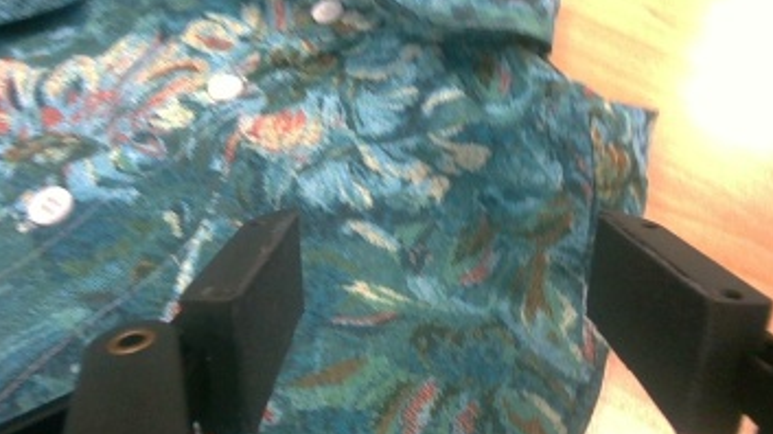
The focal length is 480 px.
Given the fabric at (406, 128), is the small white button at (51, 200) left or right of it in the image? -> left
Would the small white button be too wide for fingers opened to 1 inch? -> no
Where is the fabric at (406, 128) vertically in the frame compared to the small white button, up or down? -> up
